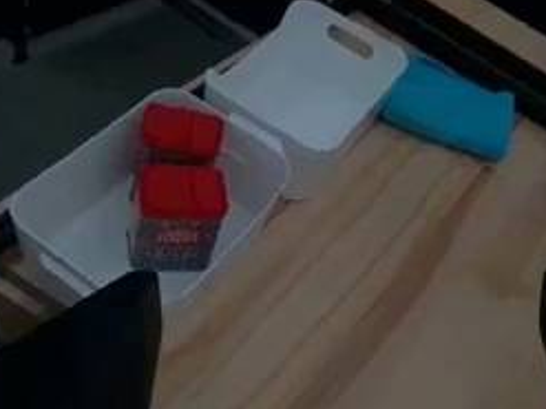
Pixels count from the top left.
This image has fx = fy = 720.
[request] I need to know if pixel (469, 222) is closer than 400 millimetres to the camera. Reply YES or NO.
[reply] NO
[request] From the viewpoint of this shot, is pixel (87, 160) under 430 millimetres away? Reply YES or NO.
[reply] NO
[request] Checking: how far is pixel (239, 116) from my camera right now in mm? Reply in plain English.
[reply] 624 millimetres or so.
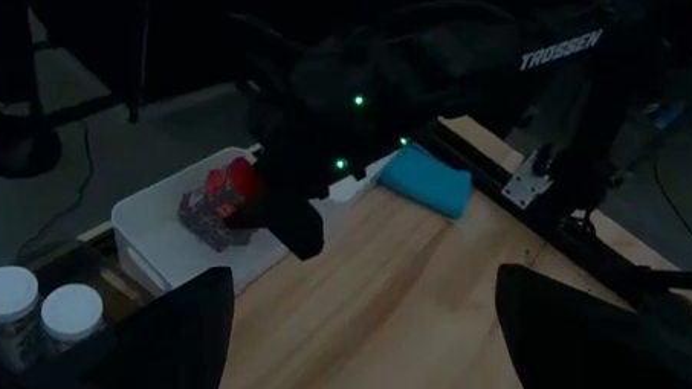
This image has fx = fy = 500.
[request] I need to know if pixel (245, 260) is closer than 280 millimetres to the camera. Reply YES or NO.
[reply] NO
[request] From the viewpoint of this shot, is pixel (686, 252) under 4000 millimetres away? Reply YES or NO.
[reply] YES
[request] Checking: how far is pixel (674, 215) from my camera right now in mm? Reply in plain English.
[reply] 2779 millimetres or so.
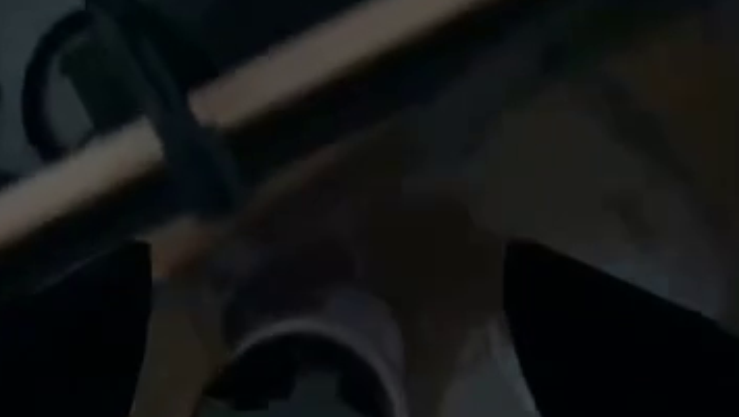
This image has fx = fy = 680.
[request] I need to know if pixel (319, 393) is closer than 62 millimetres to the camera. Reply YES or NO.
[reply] NO
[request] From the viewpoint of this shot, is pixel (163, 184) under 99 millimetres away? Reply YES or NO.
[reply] NO
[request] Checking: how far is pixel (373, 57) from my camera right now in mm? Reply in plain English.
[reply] 246 millimetres or so.
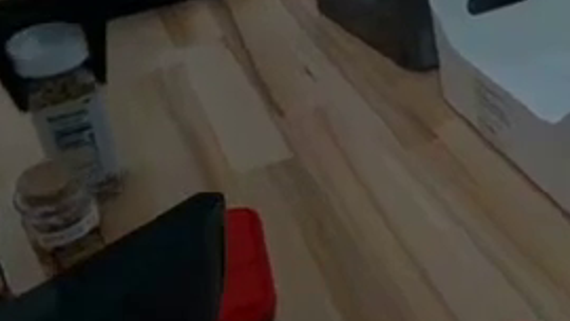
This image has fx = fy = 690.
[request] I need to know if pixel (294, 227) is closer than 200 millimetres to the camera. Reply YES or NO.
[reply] NO
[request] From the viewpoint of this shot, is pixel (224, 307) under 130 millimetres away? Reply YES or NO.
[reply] NO
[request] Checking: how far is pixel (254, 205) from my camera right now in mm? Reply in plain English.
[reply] 442 millimetres or so.
